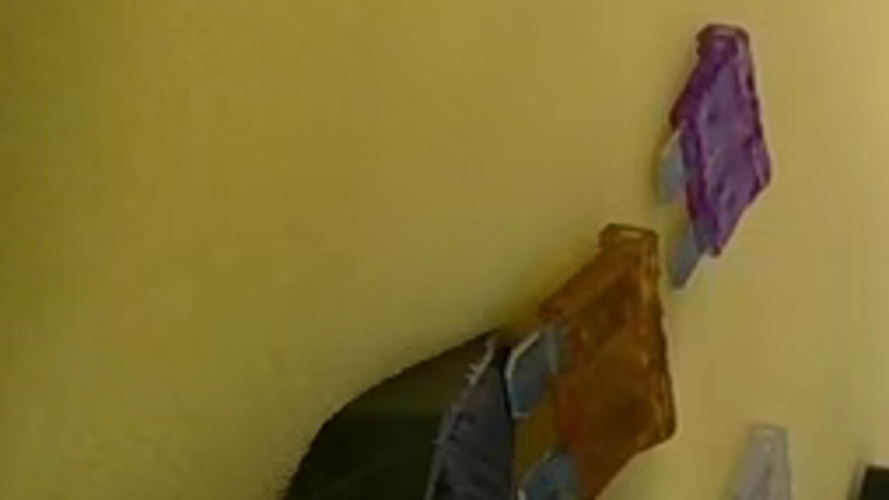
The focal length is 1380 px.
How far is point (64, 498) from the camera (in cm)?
6.2
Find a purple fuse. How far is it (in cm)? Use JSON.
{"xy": [715, 166], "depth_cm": 13.6}
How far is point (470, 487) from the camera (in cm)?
7.9
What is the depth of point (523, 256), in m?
0.105
